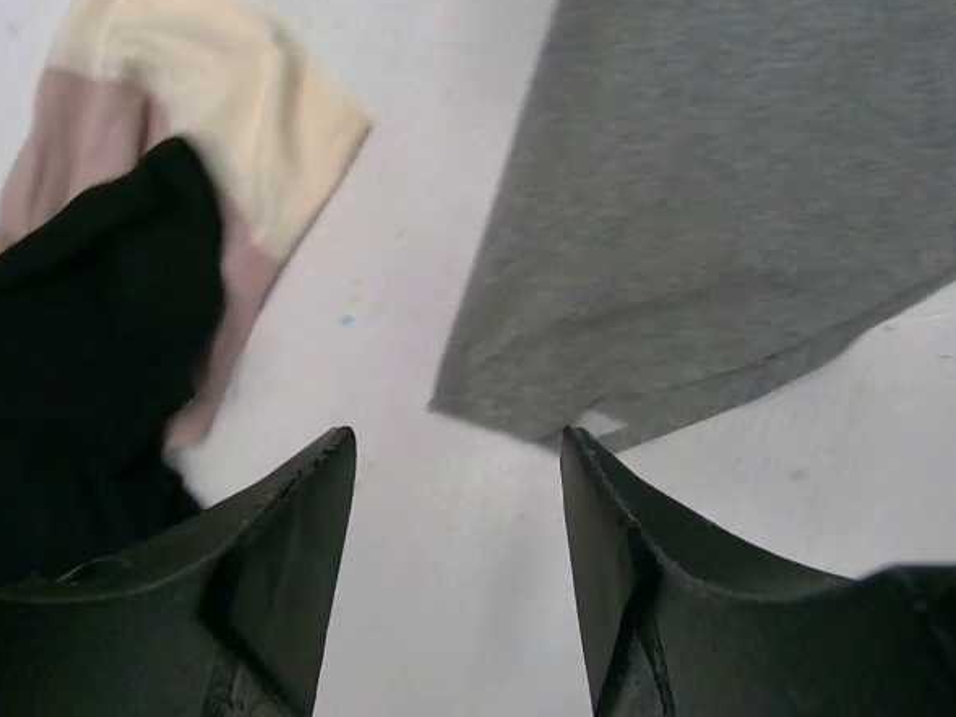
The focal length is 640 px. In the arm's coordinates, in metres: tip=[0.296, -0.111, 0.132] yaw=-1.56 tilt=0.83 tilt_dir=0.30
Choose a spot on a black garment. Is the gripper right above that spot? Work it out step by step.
Black garment: at (80, 360)
Spot straight below the gripper: (559, 376)
Offset right in the image ≈ -0.231 m
Offset up in the image ≈ 0.001 m
Image right, in the arm's axes = (cos(yaw), sin(yaw)) = (cos(-1.56), sin(-1.56)) = (0.011, -1.000)
Image up, in the arm's axes = (-sin(yaw), cos(yaw)) = (1.000, 0.011)
Move = offset right × image right + offset up × image up = -0.231 × (0.011, -1.000) + 0.001 × (1.000, 0.011) = (-0.002, 0.231) m
New position = tip + move = (0.296, -0.111) + (-0.002, 0.231) = (0.294, 0.120) m
Length of the move = √((-0.002)² + 0.231²) = 0.231 m
Lined up (within 0.02 m)? 0.231 ≥ 0.02, so no
